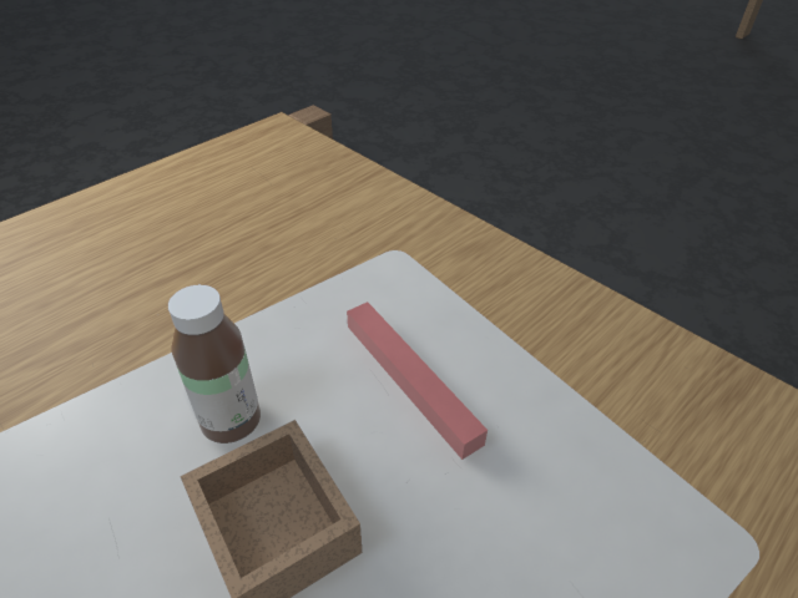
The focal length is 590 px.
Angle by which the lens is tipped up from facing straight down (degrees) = 47
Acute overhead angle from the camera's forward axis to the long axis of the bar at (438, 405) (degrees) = 35
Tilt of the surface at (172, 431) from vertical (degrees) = 90
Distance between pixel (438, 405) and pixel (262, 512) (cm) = 13.7
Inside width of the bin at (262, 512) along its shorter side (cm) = 6.1
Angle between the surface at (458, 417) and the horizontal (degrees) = 0
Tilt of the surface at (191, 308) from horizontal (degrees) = 0
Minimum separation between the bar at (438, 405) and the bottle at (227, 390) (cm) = 9.7
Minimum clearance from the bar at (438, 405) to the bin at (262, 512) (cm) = 8.9
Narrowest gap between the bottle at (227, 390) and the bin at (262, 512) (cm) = 3.2
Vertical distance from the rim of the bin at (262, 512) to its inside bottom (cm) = 3.0
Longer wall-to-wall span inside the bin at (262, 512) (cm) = 6.9
